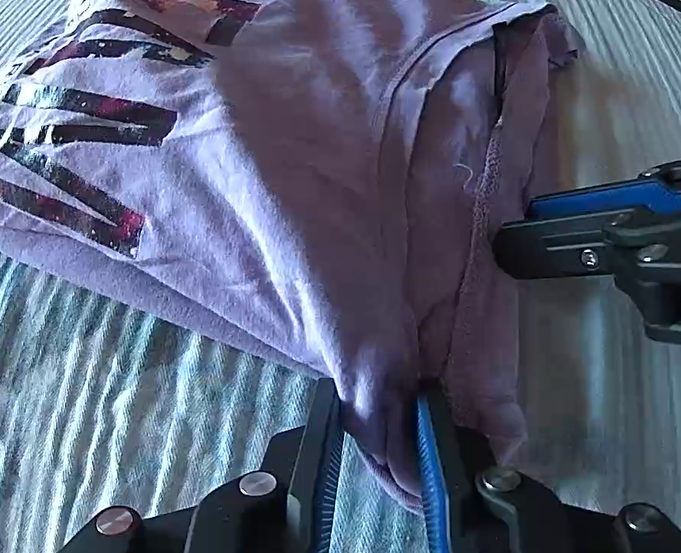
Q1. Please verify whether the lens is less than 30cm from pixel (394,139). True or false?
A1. True

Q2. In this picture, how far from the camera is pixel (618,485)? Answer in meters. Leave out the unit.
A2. 0.119

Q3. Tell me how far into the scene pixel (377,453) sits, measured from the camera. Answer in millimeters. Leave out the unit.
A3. 110

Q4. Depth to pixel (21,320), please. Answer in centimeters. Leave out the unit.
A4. 13.9

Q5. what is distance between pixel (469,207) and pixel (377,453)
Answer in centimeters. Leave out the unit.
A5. 7.9

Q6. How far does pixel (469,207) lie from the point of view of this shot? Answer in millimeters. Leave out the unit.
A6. 143

